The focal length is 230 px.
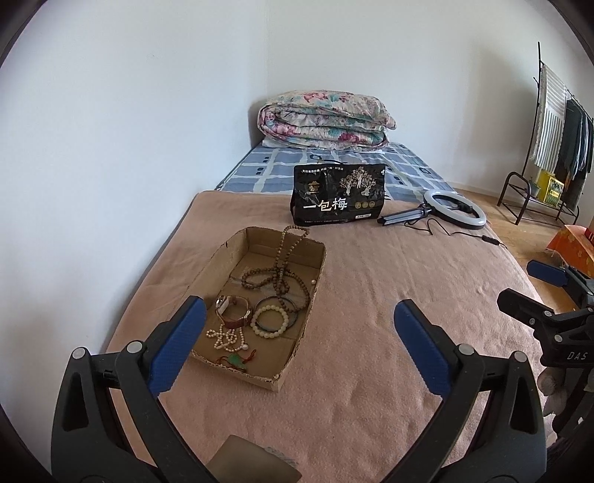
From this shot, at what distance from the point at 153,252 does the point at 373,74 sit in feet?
5.46

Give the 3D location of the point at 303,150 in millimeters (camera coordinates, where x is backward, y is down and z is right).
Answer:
(-1135, -434, 32)

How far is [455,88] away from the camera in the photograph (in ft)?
3.91

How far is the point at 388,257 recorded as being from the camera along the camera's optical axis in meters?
0.47

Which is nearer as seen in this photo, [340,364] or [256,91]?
[340,364]

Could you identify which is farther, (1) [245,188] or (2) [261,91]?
(2) [261,91]

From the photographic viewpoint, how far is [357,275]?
0.42 m

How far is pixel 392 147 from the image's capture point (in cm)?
138.6

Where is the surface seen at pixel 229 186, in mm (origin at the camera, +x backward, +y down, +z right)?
(-761, -167, -238)

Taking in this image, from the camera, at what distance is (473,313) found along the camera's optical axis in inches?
12.94

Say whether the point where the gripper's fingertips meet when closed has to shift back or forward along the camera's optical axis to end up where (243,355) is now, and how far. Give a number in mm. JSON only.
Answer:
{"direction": "forward", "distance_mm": 151}

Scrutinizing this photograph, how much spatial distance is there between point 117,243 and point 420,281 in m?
0.59

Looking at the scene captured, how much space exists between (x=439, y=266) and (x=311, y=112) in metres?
0.96

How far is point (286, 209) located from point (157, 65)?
50.2 centimetres

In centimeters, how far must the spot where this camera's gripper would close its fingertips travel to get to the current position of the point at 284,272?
28.0

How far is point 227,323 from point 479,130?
2.20m

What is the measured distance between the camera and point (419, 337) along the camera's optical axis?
0.260ft

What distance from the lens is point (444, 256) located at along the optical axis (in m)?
0.47

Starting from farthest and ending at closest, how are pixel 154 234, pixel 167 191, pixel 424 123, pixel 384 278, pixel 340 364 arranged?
pixel 424 123 > pixel 167 191 > pixel 154 234 > pixel 384 278 > pixel 340 364

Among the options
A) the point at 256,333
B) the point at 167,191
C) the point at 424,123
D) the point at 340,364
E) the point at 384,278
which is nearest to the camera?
the point at 340,364

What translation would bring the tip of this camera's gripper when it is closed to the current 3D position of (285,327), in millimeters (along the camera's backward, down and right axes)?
(-188, 102, -18)

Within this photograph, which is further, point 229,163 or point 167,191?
point 229,163

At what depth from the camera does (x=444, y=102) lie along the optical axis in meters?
1.29

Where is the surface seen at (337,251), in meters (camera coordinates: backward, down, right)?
(-0.481, 0.037, 0.084)

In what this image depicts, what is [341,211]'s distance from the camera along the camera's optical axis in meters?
0.55

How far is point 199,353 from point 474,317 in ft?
1.58

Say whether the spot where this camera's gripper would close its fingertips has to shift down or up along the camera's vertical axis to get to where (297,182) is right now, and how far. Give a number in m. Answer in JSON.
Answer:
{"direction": "up", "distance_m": 0.150}
